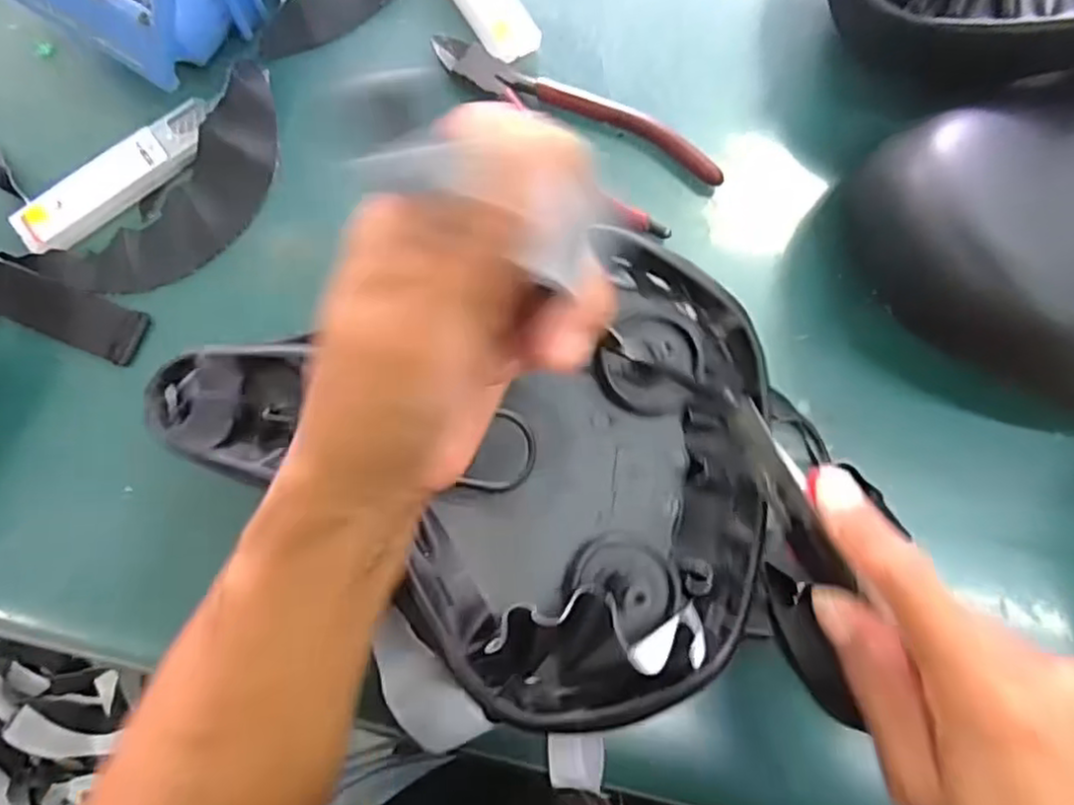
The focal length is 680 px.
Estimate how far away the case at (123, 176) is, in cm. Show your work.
Opposite edges: (18, 236), (214, 105)
Real size across the view ≈ 11.7 cm
Size in the image = sqrt((214 - 18)^2 + (236 - 105)^2) = 236 px
Distance from the camera = focal length * real size / size in the image = 680 * 11.7 / 236 = 33.7 cm
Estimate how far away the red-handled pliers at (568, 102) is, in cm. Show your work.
Opposite edges: (434, 36), (668, 233)
Real size across the view ≈ 15.4 cm
Size in the image = sqrt((668 - 434)^2 + (233 - 36)^2) = 306 px
Distance from the camera = focal length * real size / size in the image = 680 * 15.4 / 306 = 34.2 cm
